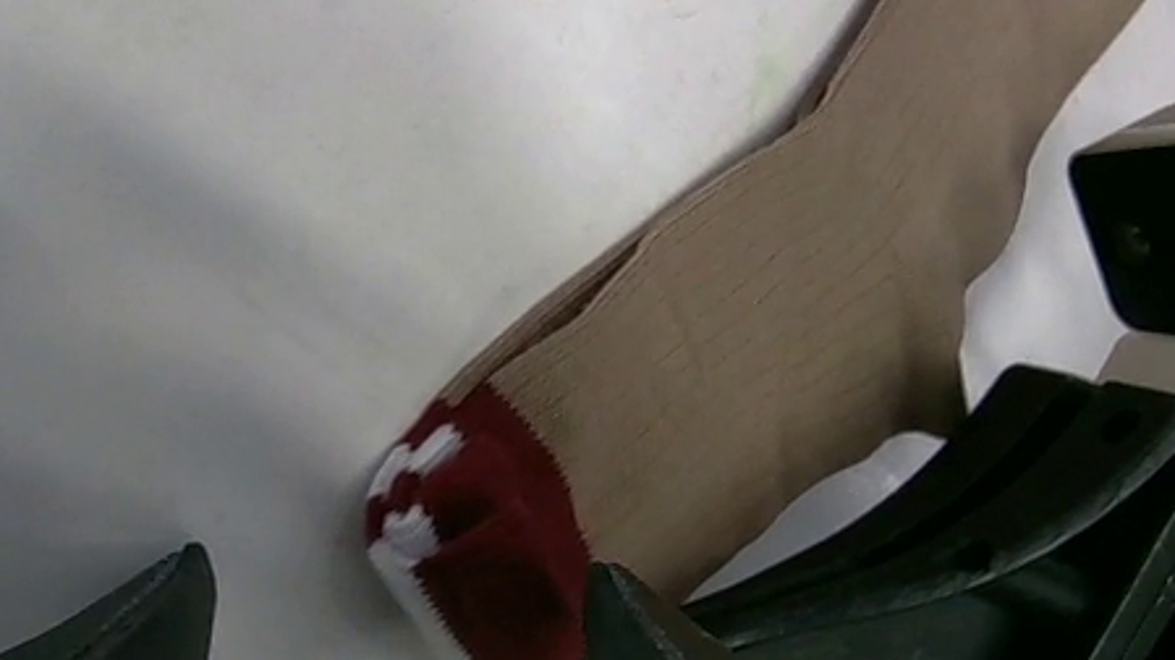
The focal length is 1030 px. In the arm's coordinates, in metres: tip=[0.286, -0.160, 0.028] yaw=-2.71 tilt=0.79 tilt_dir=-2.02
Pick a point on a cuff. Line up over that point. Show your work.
Cuff: pixel (480, 559)
Going straight down, the gripper lands at: (372, 562)
Gap right in the picture ≈ 0.014 m
Gap up in the picture ≈ -0.001 m
Picture right, in the arm's axes = (cos(yaw), sin(yaw)) = (cos(-2.71), sin(-2.71)) = (-0.908, -0.418)
Picture up, in the arm's axes = (-sin(yaw), cos(yaw)) = (0.418, -0.908)
Move = gap right · picture right + gap up · picture up = 0.014 · (-0.908, -0.418) + (-0.001) · (0.418, -0.908) = (-0.013, -0.005) m
Target = tip + move = (0.286, -0.160) + (-0.013, -0.005) = (0.273, -0.165) m
Length of the move = √((-0.013)² + (-0.005)²) = 0.014 m
Lined up before the move (within 0.02 m)? 0.014 < 0.02, so yes
